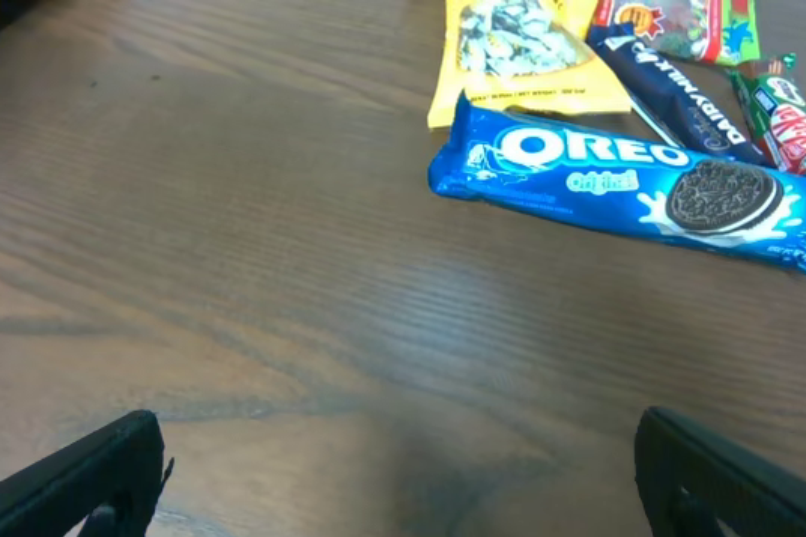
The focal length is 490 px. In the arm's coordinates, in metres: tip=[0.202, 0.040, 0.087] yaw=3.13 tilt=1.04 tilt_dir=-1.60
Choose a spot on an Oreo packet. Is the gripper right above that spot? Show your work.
Oreo packet: pixel (629, 181)
Spot straight below the gripper: (382, 523)
Gap right in the image ≈ 0.112 m
Gap up in the image ≈ 0.140 m
Image right, in the arm's axes = (cos(yaw), sin(yaw)) = (cos(3.13), sin(3.13)) = (-1.000, 0.012)
Image up, in the arm's axes = (-sin(yaw), cos(yaw)) = (-0.012, -1.000)
Move = gap right × image right + gap up × image up = 0.112 × (-1.000, 0.012) + 0.140 × (-0.012, -1.000) = (-0.114, -0.139) m
New position = tip + move = (0.202, 0.040) + (-0.114, -0.139) = (0.088, -0.099) m
Length of the move = √((-0.114)² + (-0.139)²) = 0.180 m
Lined up (within 0.02 m)? 0.180 ≥ 0.02, so no
